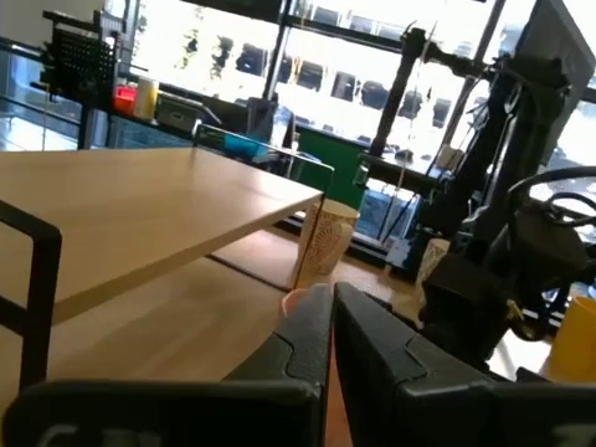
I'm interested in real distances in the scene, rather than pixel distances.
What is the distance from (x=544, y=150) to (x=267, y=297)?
14.66 inches

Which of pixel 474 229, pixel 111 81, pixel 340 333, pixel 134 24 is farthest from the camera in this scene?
pixel 134 24

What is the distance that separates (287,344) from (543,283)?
347mm

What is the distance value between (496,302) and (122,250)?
0.946ft

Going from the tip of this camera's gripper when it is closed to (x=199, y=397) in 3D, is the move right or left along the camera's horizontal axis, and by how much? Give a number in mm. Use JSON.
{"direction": "left", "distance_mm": 17}

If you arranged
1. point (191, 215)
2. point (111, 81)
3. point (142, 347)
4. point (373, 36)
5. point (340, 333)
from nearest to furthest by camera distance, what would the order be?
point (340, 333)
point (191, 215)
point (142, 347)
point (111, 81)
point (373, 36)

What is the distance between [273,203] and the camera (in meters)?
0.399

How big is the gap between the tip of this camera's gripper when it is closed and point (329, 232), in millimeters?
513

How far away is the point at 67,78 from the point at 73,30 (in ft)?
0.828

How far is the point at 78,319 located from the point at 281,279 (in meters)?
0.280

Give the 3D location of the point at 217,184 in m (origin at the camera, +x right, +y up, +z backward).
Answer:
(-0.082, 0.040, -0.408)

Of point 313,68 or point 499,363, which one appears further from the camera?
point 313,68

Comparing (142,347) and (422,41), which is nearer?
(142,347)

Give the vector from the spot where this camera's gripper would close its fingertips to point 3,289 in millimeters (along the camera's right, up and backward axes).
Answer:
(-124, -6, -44)

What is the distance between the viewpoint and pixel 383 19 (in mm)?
2798

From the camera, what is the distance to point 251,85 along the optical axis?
3.105 meters

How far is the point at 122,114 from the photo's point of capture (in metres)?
2.035

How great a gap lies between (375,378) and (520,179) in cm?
44.9

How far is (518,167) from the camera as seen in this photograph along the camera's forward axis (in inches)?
17.61

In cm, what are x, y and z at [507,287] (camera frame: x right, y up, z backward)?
(17.8, -5.5, -34.3)

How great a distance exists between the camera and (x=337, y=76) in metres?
2.949

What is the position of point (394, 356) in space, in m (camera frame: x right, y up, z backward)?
(0.016, -0.022, -0.066)

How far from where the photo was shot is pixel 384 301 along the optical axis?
2.054 feet

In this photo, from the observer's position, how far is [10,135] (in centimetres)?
345.1

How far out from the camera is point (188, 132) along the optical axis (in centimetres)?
205.7

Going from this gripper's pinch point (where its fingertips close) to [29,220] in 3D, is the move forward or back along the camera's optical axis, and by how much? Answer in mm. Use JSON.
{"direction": "forward", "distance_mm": 35}

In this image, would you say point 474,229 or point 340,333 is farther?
point 474,229
